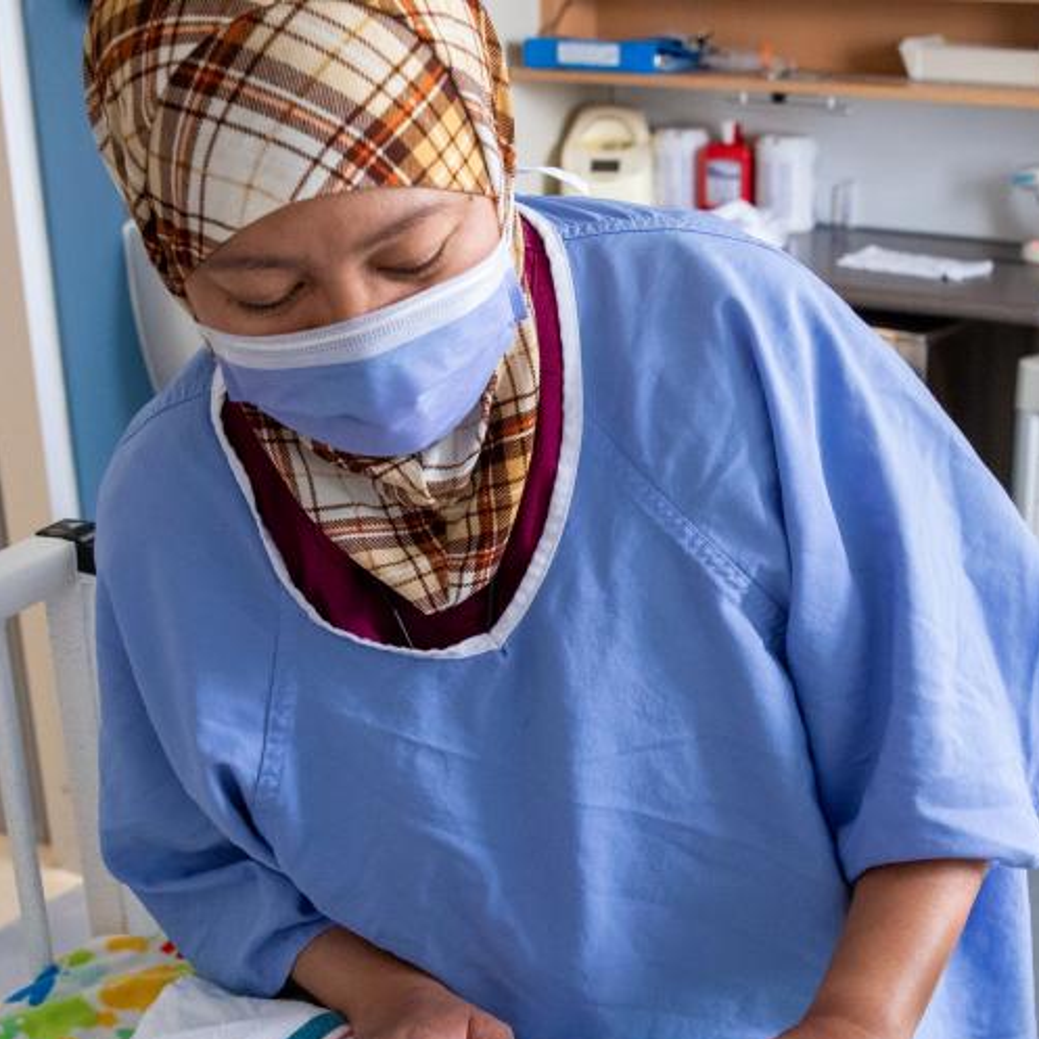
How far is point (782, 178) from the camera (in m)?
3.81
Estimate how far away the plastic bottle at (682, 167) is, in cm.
387.5
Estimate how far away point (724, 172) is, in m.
3.83
